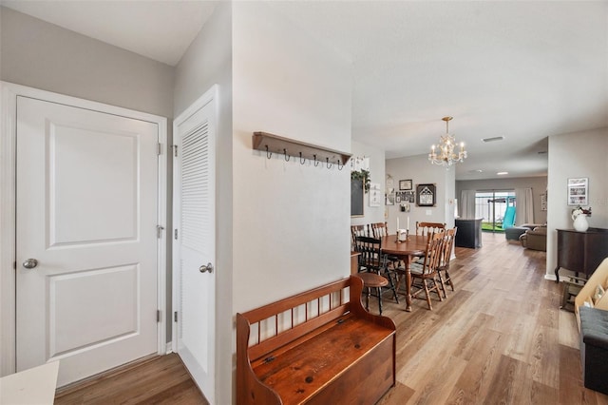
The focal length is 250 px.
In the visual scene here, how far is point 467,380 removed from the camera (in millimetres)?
1934

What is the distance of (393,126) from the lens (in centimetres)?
393

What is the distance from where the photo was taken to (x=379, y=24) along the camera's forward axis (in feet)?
5.67

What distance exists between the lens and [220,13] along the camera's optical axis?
1.54 metres

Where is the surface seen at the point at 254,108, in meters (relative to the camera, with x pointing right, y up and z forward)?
(-0.30, 0.56, 1.50)

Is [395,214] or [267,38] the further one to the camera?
[395,214]

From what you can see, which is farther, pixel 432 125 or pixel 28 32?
pixel 432 125

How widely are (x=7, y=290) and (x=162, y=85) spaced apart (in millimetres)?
1829

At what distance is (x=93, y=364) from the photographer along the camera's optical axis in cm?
190

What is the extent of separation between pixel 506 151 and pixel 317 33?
231 inches

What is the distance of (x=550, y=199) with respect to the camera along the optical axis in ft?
14.3

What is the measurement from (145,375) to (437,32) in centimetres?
335

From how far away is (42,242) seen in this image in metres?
1.71

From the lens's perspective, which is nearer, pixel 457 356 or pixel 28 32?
pixel 28 32

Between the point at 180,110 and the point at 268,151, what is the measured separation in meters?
1.12

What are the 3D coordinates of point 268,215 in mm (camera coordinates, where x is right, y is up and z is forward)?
(-220, -79, 1551)

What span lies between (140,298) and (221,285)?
1091mm

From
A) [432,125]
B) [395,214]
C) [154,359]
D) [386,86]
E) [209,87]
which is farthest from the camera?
[395,214]

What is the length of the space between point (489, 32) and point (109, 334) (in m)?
3.62

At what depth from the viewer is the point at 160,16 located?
5.51 feet

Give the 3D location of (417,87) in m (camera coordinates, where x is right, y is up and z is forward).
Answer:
(1.19, 1.20, 2.63)

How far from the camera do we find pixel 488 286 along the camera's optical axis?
13.4 feet

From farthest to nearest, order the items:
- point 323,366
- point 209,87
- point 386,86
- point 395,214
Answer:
point 395,214, point 386,86, point 209,87, point 323,366
